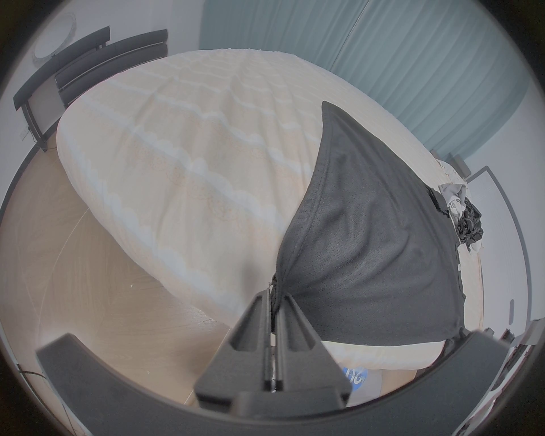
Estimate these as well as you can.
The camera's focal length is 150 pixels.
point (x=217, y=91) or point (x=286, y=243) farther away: Point (x=217, y=91)
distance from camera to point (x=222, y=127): 15.4 cm
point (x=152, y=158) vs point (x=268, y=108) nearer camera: Point (x=152, y=158)
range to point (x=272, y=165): 15.2 cm
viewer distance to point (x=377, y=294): 12.7 cm
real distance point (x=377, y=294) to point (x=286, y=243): 12.1 cm
